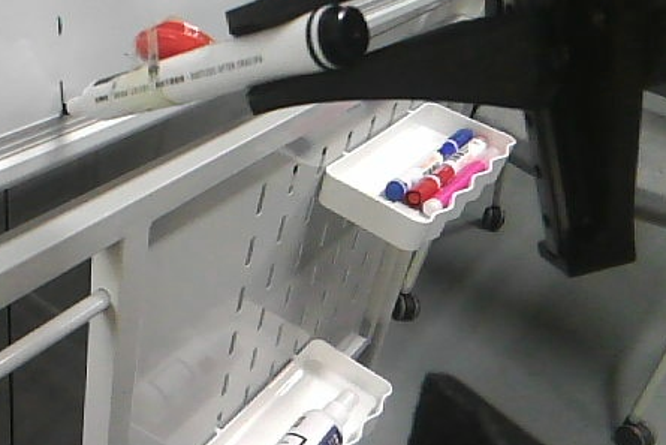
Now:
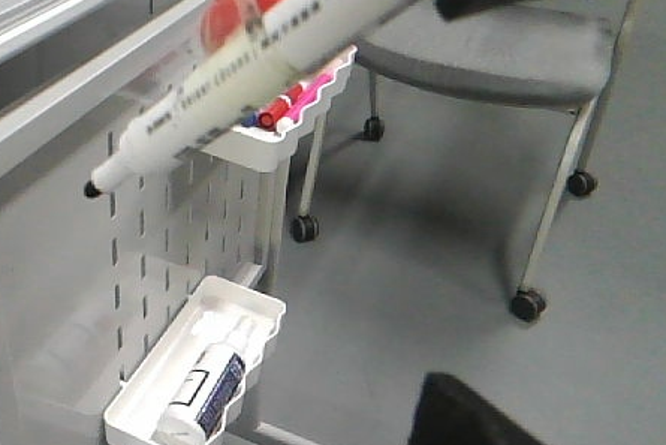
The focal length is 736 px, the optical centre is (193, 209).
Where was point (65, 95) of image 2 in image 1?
[238, 144]
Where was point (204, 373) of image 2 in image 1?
[301, 439]
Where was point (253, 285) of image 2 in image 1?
[356, 357]
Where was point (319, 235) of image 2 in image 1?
[418, 317]
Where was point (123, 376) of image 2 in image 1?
[219, 423]
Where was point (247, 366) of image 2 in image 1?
[344, 441]
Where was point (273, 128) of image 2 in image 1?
[419, 207]
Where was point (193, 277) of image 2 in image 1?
[302, 338]
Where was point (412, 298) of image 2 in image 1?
[507, 404]
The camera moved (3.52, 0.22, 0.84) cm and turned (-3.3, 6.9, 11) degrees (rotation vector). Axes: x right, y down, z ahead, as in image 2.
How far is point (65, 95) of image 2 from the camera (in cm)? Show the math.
Match in image 1: (238, 144)
Lens distortion: small
Without the rotation = (238, 144) rotated by (3.3, -6.9, -11) degrees = (132, 102)
Shift in x = 132 - 65 = 67 px
Pixels from centre = 132 - 193 = -61 px
Depth = (focal length * move right - pixels from centre * move ahead) / shift = (736 * 3.52 - (-61) * 0.84) / 67 = (2590.72 - (-51.24)) / 67 = 2641.96 / 67 = 39.4 cm
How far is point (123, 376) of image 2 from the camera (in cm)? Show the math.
Match in image 1: (219, 423)
Lens distortion: small
Without the rotation = (219, 423) rotated by (3.3, -6.9, -11) degrees = (167, 378)
Shift in x = 167 - 123 = 44 px
Pixels from centre = 167 - 193 = -26 px
Depth = (focal length * move right - pixels from centre * move ahead) / shift = (736 * 3.52 - (-26) * 0.84) / 44 = (2590.72 - (-21.84)) / 44 = 2612.56 / 44 = 59.4 cm
